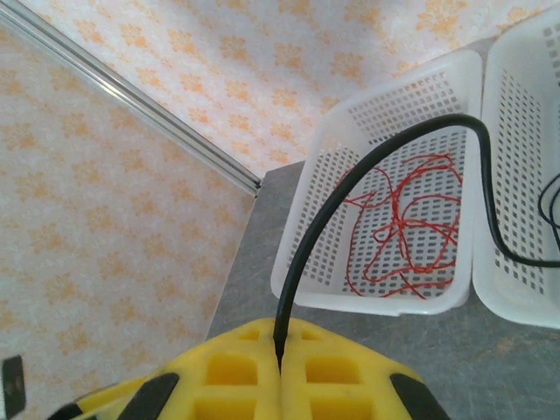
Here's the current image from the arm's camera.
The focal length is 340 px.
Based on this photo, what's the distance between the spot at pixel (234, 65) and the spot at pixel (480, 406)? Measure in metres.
0.58 metres

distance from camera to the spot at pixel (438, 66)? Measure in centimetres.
46 centimetres

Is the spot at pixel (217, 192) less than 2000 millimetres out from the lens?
yep

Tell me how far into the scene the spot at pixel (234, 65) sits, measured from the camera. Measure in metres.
0.59 metres

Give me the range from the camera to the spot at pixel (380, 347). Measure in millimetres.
433 millimetres

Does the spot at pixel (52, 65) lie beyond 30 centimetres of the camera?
yep

